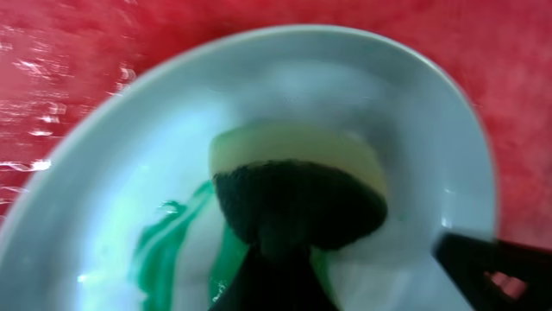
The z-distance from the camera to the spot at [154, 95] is 80 millimetres.
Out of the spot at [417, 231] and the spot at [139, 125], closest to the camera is the spot at [139, 125].
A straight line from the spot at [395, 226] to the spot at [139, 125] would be 117 millimetres long.
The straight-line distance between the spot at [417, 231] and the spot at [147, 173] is 123 millimetres.
